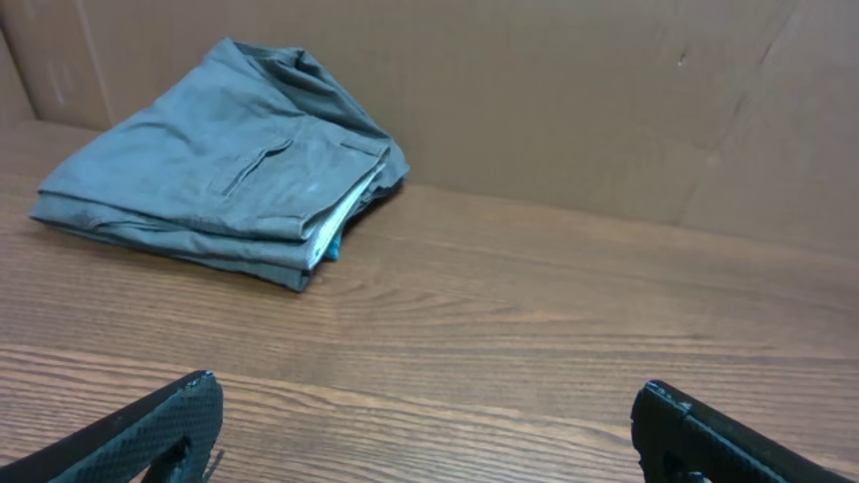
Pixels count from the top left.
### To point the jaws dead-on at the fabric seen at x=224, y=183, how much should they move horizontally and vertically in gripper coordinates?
left: 19.0 centimeters; down: 5.4 centimeters

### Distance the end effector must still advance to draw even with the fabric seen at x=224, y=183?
31.1 centimeters

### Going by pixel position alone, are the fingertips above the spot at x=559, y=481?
yes

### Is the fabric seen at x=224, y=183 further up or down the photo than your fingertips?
up

